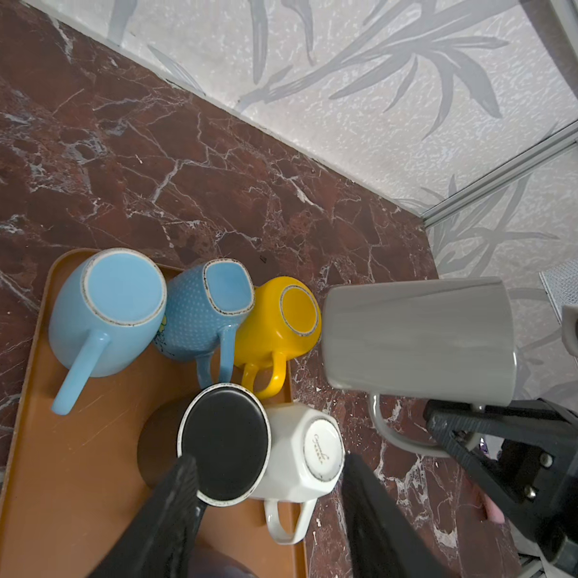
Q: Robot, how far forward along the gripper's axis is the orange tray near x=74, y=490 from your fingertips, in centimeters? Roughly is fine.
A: About 10 centimeters.
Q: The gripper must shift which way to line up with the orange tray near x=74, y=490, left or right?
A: Left.
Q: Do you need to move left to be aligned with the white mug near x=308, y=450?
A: Nope.
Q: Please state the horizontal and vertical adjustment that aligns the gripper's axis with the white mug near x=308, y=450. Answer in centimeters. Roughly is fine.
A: Right 3 centimeters, then down 14 centimeters.
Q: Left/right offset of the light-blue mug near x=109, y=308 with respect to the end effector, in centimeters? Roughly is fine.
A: Left 11 centimeters.
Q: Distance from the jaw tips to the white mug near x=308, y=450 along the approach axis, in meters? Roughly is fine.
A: About 0.12 meters.
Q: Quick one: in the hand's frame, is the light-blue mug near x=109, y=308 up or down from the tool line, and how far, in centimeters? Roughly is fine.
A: Down 2 centimeters.
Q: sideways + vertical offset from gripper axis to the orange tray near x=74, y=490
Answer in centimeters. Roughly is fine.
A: Left 15 centimeters, then down 16 centimeters.
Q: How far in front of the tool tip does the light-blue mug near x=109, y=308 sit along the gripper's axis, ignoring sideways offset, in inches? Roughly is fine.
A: About 5 inches.
